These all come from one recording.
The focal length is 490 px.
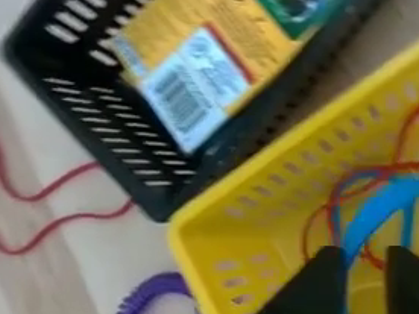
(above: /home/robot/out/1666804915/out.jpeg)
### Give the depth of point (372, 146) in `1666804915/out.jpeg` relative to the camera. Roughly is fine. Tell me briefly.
From the lens, point (372, 146) in `1666804915/out.jpeg` is about 19 cm away.

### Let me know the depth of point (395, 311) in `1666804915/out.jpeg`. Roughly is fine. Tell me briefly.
The camera is separated from point (395, 311) in `1666804915/out.jpeg` by 9 cm.

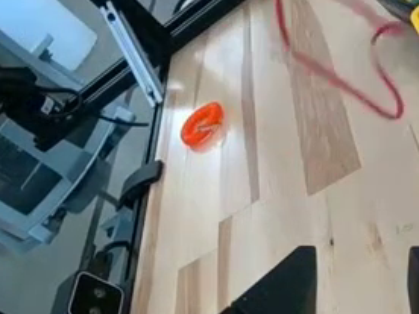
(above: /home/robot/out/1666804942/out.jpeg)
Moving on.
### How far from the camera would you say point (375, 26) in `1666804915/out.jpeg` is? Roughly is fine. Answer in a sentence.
The distance from the camera to point (375, 26) in `1666804915/out.jpeg` comes out to 21 cm.

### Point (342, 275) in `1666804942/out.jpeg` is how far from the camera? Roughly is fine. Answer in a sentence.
In camera coordinates, point (342, 275) in `1666804942/out.jpeg` has a depth of 29 cm.

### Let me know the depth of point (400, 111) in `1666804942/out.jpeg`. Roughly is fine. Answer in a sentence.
Seen from the camera, point (400, 111) in `1666804942/out.jpeg` lies at a depth of 34 cm.

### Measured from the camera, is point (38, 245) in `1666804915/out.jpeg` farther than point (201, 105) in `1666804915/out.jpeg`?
Yep

